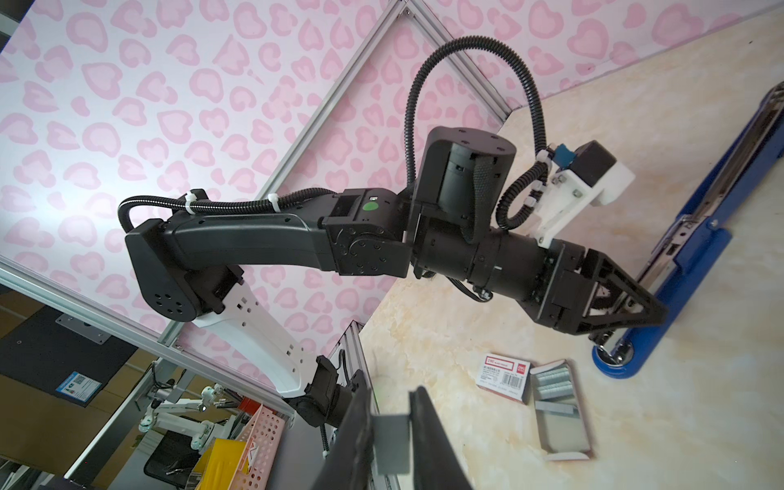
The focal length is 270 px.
**Question:** Can you tell whether the open tray at (560, 437) is broader than 0.03 meters?
**Answer:** Yes

**Question:** Say which is nearer to the lens: the small grey strip at (389, 442) or the white box at (503, 375).
**Answer:** The small grey strip is in front.

**Question:** What's the distance from my viewpoint to the open tray at (560, 437), in metres?
**Answer:** The open tray at (560, 437) sits about 0.252 meters away.

